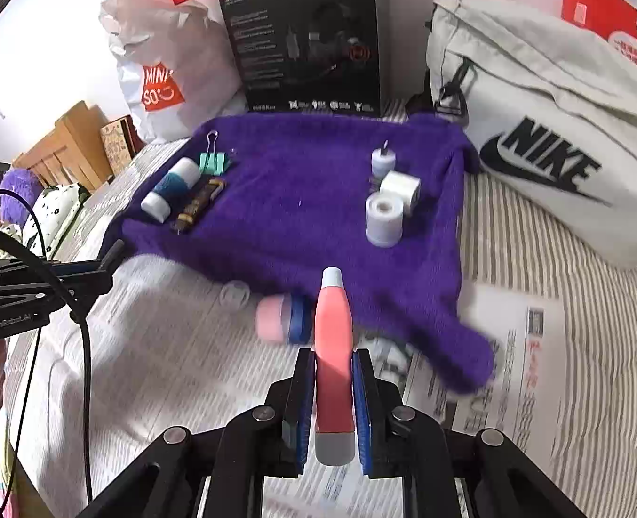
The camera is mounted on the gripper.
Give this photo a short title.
Gripper holding a pink bottle
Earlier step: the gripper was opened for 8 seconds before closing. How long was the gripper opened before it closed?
8 seconds
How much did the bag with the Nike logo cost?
The photo doesn't show what the bag cost, so I can't tell.
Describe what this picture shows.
A black gripper holds a coral-pink bottle with a pale cap above a striped cloth with newspaper, a purple towel and small items on it, with bags and a black box behind.
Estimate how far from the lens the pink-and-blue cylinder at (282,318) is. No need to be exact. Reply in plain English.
Estimated at 19 centimeters.
